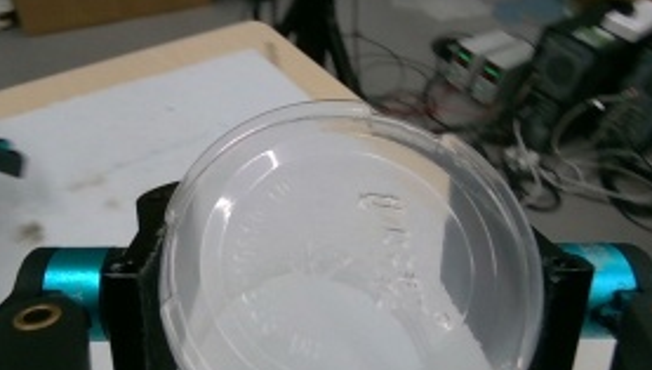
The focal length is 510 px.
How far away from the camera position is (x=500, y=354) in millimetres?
84

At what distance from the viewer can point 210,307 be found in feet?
0.270

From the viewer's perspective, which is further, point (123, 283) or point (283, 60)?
point (283, 60)

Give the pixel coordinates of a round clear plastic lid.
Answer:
[351,276]

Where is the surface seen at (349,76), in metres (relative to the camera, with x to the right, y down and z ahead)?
(0.065, -0.318, 1.531)

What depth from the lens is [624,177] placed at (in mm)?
1602

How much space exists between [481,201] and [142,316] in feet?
0.194

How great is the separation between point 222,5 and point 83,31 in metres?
0.562

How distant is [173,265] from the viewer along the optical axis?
0.082m

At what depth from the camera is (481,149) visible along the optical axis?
161.3 centimetres

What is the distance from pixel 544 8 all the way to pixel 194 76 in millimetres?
2251

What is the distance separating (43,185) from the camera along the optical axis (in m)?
0.461

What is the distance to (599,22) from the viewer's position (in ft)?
4.838

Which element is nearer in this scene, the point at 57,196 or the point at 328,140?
the point at 328,140

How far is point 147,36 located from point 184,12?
0.731 ft

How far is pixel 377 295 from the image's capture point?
0.289ft

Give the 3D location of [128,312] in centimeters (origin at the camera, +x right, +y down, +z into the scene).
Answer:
(-3.1, 2.0, 7.6)

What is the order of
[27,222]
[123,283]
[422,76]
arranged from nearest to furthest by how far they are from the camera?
1. [123,283]
2. [27,222]
3. [422,76]
